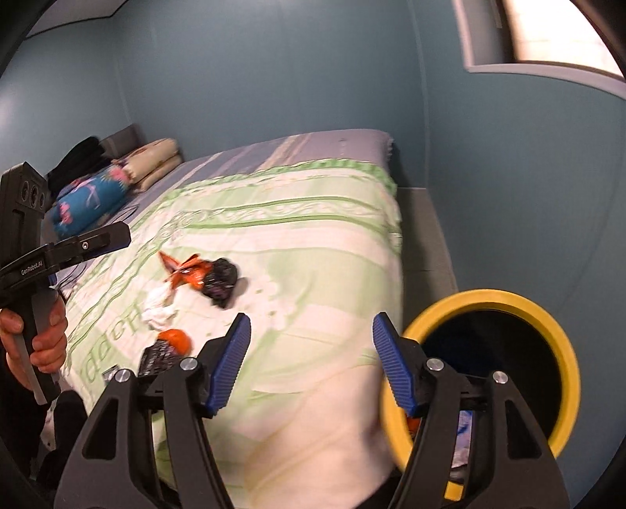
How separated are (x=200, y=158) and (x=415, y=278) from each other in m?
1.917

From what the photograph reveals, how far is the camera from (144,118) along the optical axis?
1.665m

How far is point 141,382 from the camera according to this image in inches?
2.74

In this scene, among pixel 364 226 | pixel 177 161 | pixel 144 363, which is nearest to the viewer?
pixel 144 363

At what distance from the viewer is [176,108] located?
5.180 ft

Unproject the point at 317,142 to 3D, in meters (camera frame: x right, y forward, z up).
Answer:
(0.027, 1.275, 0.646)

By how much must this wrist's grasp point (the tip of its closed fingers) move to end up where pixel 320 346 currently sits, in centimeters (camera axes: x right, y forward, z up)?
(0.8, 16.0, -7.9)

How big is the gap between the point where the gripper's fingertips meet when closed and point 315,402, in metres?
0.167

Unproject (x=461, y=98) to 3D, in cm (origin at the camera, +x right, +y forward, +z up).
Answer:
(56.3, 63.5, 59.6)

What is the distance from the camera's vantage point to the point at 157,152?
1560 millimetres

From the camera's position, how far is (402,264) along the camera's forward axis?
1119 millimetres

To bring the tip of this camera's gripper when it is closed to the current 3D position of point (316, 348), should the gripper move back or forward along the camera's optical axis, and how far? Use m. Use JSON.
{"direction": "forward", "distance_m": 0.159}

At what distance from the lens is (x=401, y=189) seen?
1.673 metres

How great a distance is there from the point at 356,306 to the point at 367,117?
149.8 centimetres

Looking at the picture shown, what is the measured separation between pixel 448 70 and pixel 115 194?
203.4cm

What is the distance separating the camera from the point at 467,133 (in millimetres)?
670

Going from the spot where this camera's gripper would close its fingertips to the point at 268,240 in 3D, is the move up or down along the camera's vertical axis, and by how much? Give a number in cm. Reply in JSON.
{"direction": "up", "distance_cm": 6.9}

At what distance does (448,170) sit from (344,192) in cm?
74.9

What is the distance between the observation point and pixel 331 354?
27.9cm

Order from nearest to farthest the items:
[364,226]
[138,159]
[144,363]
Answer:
[144,363]
[364,226]
[138,159]

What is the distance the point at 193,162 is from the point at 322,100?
1172 millimetres

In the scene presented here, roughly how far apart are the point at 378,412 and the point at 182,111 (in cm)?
232.7

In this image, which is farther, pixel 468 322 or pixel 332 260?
pixel 332 260

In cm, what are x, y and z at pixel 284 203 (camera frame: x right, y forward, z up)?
(-7.4, 61.1, 13.4)

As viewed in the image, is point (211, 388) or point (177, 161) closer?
point (211, 388)

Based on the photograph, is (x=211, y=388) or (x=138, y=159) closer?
(x=211, y=388)

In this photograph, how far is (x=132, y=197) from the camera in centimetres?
144.1
